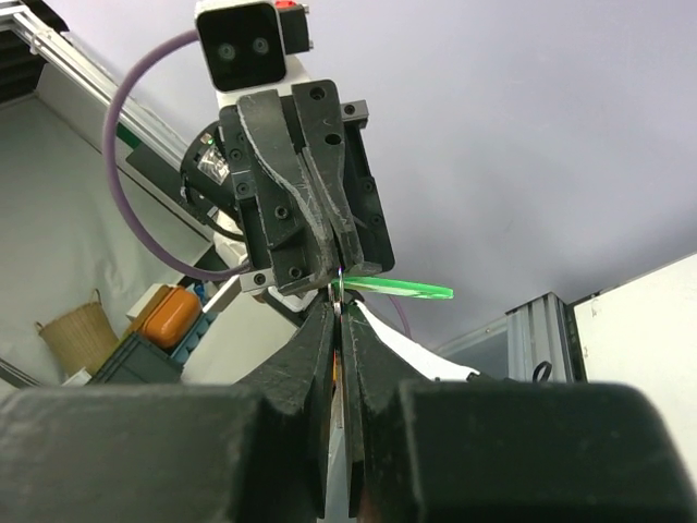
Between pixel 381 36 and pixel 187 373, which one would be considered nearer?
pixel 381 36

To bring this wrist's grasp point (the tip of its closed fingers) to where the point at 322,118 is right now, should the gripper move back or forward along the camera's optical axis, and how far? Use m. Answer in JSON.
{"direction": "forward", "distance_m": 0.055}

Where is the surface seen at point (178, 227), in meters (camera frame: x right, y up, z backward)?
(-1.266, 0.247, -3.221)

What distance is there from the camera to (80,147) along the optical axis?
9.869 feet

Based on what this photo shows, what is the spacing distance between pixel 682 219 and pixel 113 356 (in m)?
2.26

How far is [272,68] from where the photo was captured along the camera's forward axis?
235 millimetres

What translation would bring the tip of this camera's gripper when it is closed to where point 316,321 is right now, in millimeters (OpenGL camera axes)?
(-6, 1, 26)

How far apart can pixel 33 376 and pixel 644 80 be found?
266.2cm

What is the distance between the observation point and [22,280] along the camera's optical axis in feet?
7.70

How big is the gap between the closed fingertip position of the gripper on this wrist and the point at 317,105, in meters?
0.11

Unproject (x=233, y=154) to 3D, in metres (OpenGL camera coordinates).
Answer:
(-0.057, 0.054, -0.218)

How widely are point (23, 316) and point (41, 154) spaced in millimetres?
1176

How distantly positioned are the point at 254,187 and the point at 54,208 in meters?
3.06

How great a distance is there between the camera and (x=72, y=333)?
211.1 cm

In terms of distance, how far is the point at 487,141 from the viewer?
23.05 inches

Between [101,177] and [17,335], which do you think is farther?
[101,177]

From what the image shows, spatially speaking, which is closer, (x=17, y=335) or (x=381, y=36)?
(x=381, y=36)

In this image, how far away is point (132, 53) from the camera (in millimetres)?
648

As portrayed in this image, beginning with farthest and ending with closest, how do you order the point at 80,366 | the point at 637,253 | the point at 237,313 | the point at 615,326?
the point at 237,313 > the point at 80,366 > the point at 637,253 > the point at 615,326

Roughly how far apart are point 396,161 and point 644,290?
38.8cm

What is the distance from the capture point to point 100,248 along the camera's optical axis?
2.74m

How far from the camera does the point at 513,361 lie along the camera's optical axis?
680 mm

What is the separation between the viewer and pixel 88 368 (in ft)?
6.76

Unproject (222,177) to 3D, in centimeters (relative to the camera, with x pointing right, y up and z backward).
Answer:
(-8.5, 5.7, -29.4)

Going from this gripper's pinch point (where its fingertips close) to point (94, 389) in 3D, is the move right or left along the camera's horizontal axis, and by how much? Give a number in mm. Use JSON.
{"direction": "left", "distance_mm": 17}

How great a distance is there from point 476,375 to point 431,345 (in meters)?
0.39

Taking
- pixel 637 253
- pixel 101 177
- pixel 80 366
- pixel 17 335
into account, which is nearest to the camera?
pixel 637 253
